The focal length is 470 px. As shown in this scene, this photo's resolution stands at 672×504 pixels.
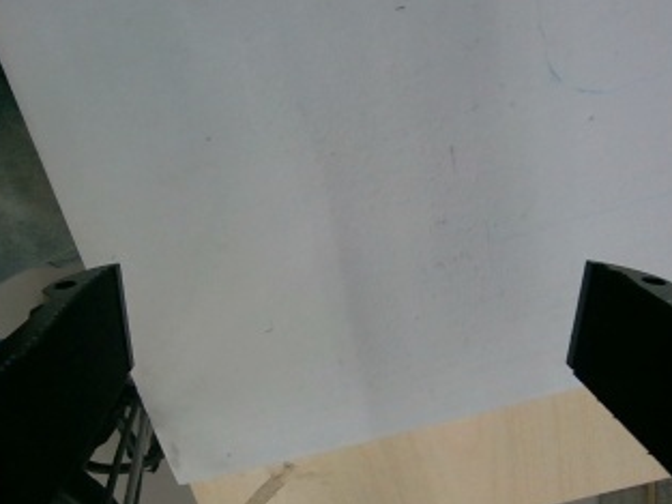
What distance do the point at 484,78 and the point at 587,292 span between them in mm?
211

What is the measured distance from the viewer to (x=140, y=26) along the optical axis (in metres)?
0.25

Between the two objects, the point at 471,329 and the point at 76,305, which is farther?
the point at 471,329

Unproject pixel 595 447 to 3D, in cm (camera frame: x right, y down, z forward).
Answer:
(19.0, 14.3, 35.7)

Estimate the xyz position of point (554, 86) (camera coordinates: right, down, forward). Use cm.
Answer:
(12.7, -9.6, 28.0)

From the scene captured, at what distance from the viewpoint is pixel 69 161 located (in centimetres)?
26.2

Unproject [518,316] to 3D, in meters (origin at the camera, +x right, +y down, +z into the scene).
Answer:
(0.118, 0.042, 0.315)

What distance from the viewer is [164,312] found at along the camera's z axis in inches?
11.40

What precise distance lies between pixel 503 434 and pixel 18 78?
39.2 cm

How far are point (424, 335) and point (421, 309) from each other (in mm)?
18

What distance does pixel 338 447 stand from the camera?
326 millimetres

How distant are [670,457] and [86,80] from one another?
0.29 metres

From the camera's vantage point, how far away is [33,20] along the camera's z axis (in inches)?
9.53

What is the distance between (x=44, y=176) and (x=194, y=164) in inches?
6.03

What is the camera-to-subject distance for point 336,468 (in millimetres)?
346

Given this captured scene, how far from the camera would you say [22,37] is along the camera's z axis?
0.24 metres

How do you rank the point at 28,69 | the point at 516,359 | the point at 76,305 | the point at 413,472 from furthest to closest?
the point at 413,472 → the point at 516,359 → the point at 28,69 → the point at 76,305

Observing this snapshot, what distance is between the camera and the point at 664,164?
29.8 cm

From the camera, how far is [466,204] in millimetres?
293

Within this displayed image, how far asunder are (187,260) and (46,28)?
0.15m

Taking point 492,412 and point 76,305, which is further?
point 492,412

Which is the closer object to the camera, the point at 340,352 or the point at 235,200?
the point at 235,200

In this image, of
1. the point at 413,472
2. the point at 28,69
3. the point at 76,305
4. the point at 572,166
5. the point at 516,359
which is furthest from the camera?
the point at 413,472
